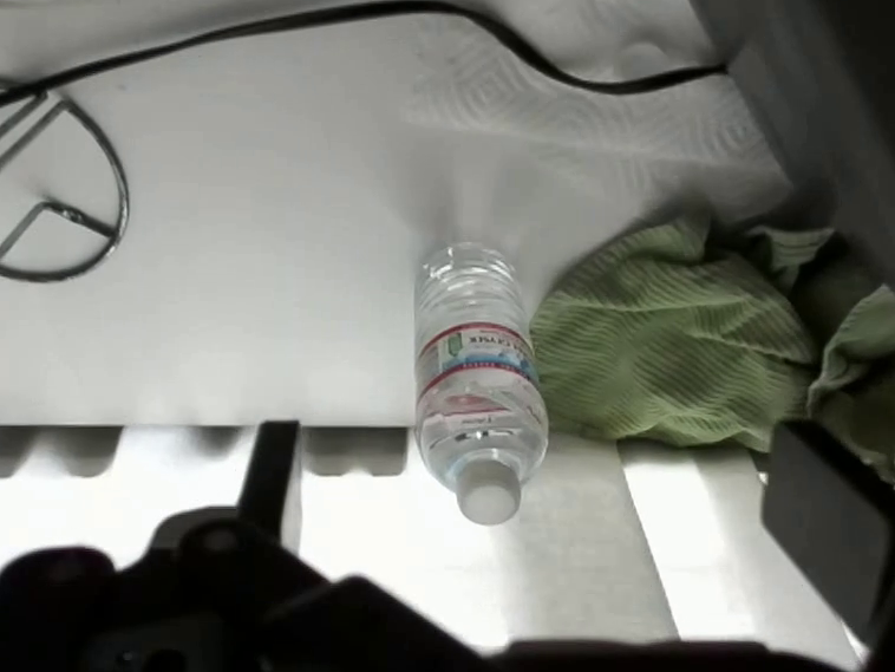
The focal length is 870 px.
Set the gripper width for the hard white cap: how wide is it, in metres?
0.027 m.
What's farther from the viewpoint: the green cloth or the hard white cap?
The green cloth.
